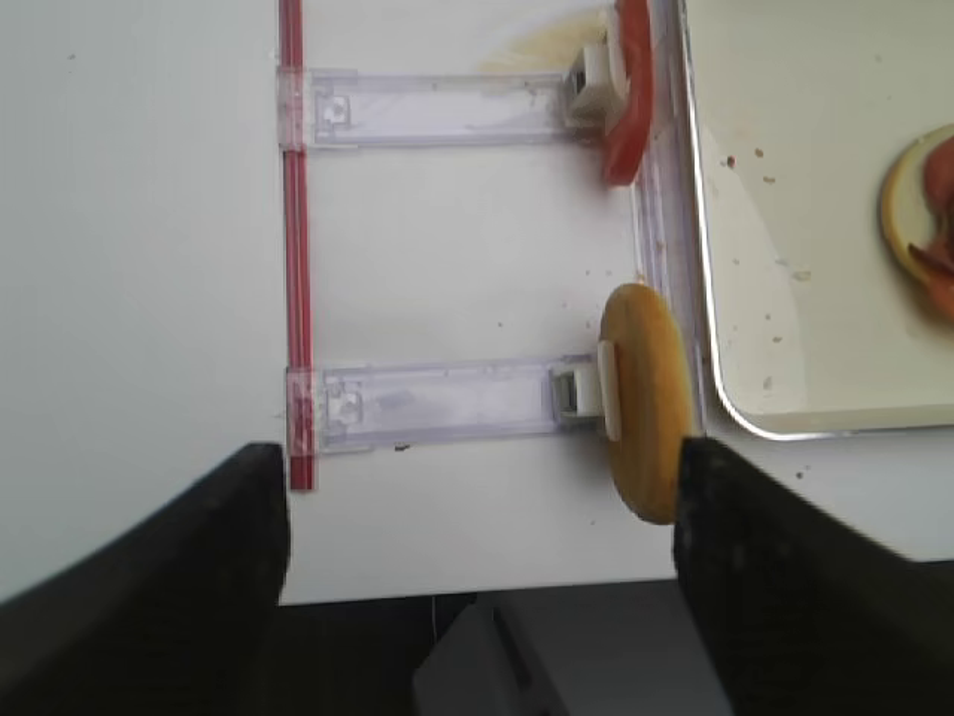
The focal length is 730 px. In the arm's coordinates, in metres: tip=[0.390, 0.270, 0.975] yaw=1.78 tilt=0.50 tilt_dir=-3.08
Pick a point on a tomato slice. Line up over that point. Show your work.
Tomato slice: at (623, 145)
Spot straight below the gripper: (438, 443)
Gap right in the picture ≈ 0.075 m
Gap up in the picture ≈ 0.124 m
Picture right, in the arm's axes = (cos(yaw), sin(yaw)) = (cos(1.78), sin(1.78)) = (-0.208, 0.978)
Picture up, in the arm's axes = (-sin(yaw), cos(yaw)) = (-0.978, -0.208)
Move = gap right × picture right + gap up × picture up = 0.075 × (-0.208, 0.978) + 0.124 × (-0.978, -0.208) = (-0.137, 0.048) m
New position = tip + move = (0.390, 0.270) + (-0.137, 0.048) = (0.253, 0.318) m
Distance to move = √((-0.137)² + 0.048²) = 0.145 m
Lined up before the move (within 0.02 m)? 0.145 ≥ 0.02, so no
